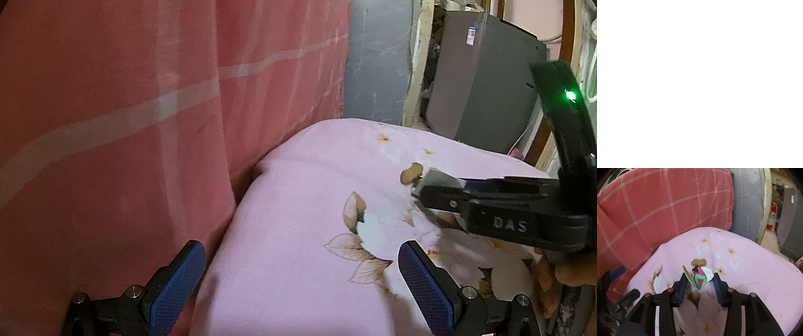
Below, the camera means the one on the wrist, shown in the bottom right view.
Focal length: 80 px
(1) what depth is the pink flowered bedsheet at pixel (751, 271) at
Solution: Looks like 11.6 cm.
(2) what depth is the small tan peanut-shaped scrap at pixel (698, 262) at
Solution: Looks like 14.1 cm.
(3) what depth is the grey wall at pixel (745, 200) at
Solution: Looks like 36.2 cm.
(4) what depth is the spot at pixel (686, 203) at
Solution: Looks like 20.1 cm.
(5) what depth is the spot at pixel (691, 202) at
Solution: Looks like 20.9 cm.
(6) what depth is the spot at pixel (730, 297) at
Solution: Looks like 6.8 cm.
